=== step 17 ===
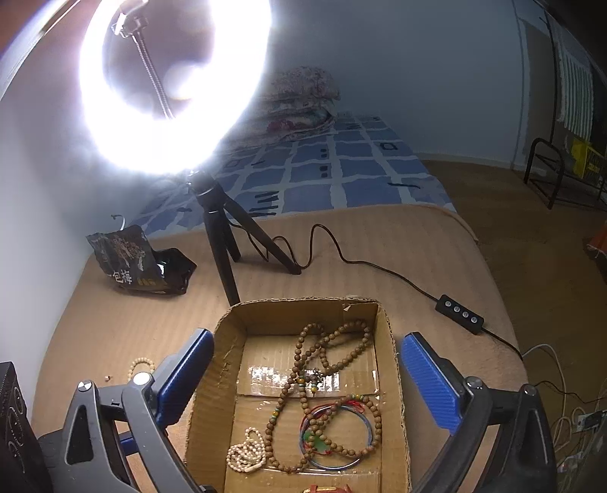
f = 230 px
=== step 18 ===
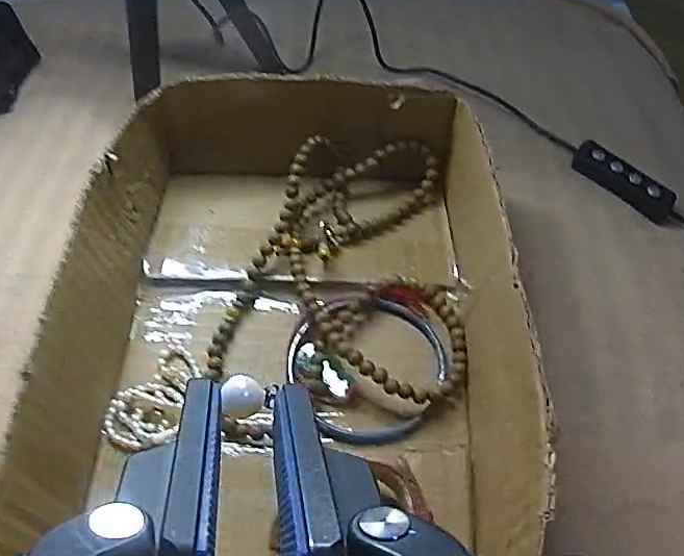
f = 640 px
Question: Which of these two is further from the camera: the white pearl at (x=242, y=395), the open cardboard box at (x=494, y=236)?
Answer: the open cardboard box

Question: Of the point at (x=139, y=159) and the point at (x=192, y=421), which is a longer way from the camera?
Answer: the point at (x=139, y=159)

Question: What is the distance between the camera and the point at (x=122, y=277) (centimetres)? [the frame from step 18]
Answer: 28.7 centimeters

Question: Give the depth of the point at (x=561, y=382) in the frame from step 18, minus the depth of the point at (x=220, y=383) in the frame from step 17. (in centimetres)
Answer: 7.7 centimeters

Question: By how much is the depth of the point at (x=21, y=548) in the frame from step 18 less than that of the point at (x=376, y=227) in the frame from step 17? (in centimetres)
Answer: 21.0 centimeters

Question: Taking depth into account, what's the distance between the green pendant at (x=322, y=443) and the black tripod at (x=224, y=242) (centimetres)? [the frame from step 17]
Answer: 24.4 centimeters

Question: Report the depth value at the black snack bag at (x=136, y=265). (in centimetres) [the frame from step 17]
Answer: 32.4 centimeters

